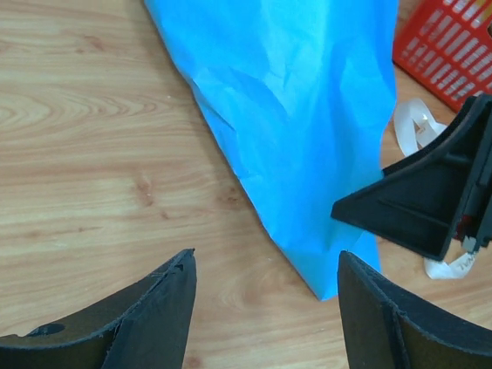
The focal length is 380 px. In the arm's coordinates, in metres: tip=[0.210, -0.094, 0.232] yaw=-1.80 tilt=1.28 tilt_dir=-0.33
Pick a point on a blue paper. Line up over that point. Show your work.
Blue paper: pixel (284, 64)
Spot straight below the gripper: (188, 316)
Gap right in the picture ≈ 0.061 m
Gap up in the picture ≈ 0.233 m
Picture right, in the arm's axes = (cos(yaw), sin(yaw)) = (cos(-1.80), sin(-1.80)) = (-0.227, -0.974)
Picture up, in the arm's axes = (-sin(yaw), cos(yaw)) = (0.974, -0.227)
Move = gap right * picture right + gap up * picture up = 0.061 * (-0.227, -0.974) + 0.233 * (0.974, -0.227) = (0.213, -0.112) m
New position = tip + move = (0.210, -0.094) + (0.213, -0.112) = (0.423, -0.206) m
Length of the move = sqrt(0.213^2 + (-0.112)^2) = 0.241 m
Lined up to begin with (within 0.02 m)? 0.241 >= 0.02, so no
